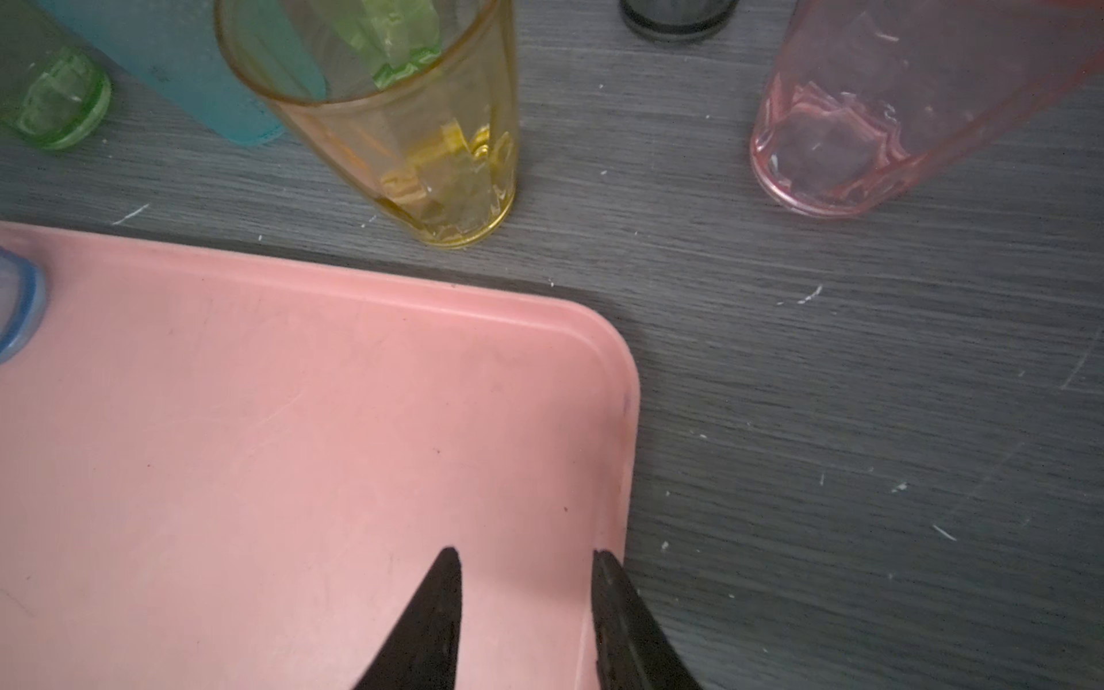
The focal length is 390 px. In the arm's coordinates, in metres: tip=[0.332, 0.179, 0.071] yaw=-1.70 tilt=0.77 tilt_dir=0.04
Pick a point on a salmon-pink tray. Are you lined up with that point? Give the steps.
Salmon-pink tray: pixel (270, 425)
Going straight down, the gripper lands at: (550, 531)
Offset right in the picture ~ -0.122 m
Offset up in the picture ~ 0.040 m
Picture right, in the arm's axes = (cos(yaw), sin(yaw)) = (cos(-1.70), sin(-1.70)) = (-0.129, -0.992)
Picture up, in the arm's axes = (-sin(yaw), cos(yaw)) = (0.992, -0.129)
Move = offset right * picture right + offset up * picture up = -0.122 * (-0.129, -0.992) + 0.040 * (0.992, -0.129) = (0.055, 0.116) m
Target = tip + move = (0.332, 0.179) + (0.055, 0.116) = (0.387, 0.295) m
Length of the move = sqrt(0.055**2 + 0.116**2) = 0.128 m
Lined up (within 0.02 m)? 0.128 >= 0.02, so no
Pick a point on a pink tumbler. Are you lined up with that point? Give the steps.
Pink tumbler: pixel (899, 82)
Going straight down, the gripper lands at: (550, 531)
Offset right in the picture ~ 0.102 m
Offset up in the picture ~ 0.114 m
Picture right, in the arm's axes = (cos(yaw), sin(yaw)) = (cos(-1.70), sin(-1.70)) = (-0.129, -0.992)
Picture up, in the arm's axes = (-sin(yaw), cos(yaw)) = (0.992, -0.129)
Move = offset right * picture right + offset up * picture up = 0.102 * (-0.129, -0.992) + 0.114 * (0.992, -0.129) = (0.100, -0.116) m
Target = tip + move = (0.332, 0.179) + (0.100, -0.116) = (0.432, 0.063) m
Length of the move = sqrt(0.100**2 + (-0.116)**2) = 0.153 m
Lined up (within 0.02 m)? 0.153 >= 0.02, so no
